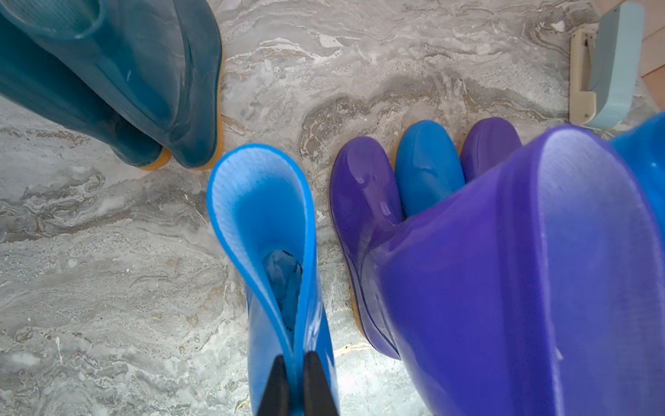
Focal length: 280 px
### what is distance of the point at column 125, row 237 to the camera
(in inches)
13.0 inches

### Is the point at column 474, row 392 or the point at column 210, row 414 the nearer one?
the point at column 474, row 392

### What depth would a depth sensor at the camera report for the point at column 463, row 116 (inches)?
17.1 inches

### The point at column 514, row 261 is how far from the camera (inches)?
4.8 inches

